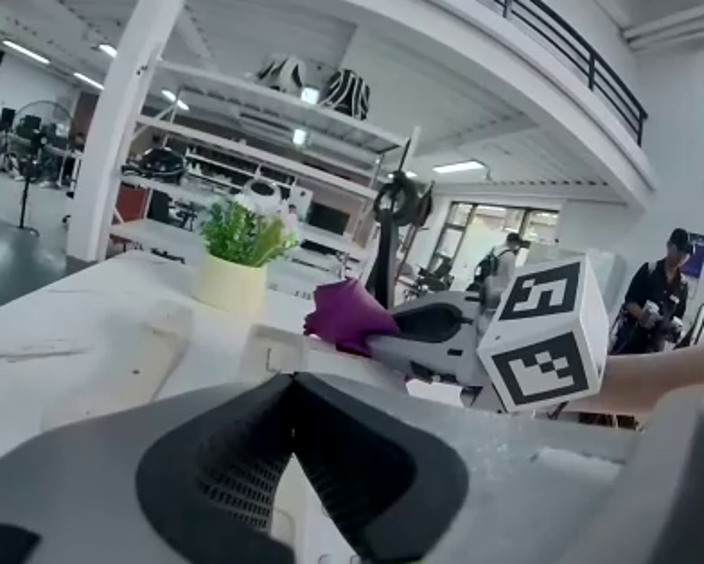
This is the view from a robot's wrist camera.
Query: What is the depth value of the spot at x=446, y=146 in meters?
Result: 3.66 m, roughly.
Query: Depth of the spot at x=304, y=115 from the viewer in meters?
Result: 1.72 m, roughly.
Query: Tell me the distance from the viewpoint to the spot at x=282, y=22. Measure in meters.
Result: I'd estimate 1.86 m.
